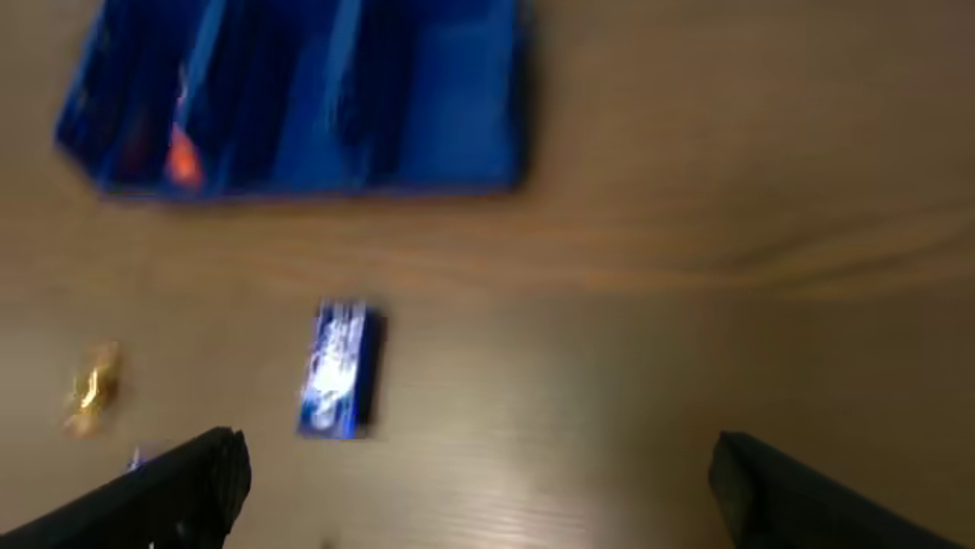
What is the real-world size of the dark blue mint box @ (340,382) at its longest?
7.7 cm.
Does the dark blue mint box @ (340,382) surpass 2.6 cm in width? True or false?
True.
